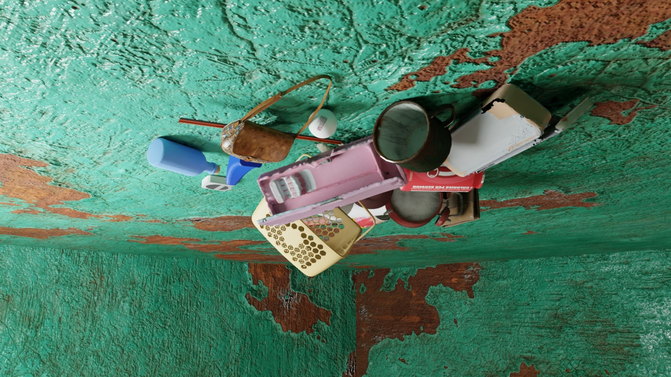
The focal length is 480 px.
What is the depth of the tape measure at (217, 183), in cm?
103.9
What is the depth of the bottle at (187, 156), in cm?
82.6
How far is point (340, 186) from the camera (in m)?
0.691
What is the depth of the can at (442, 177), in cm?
81.8
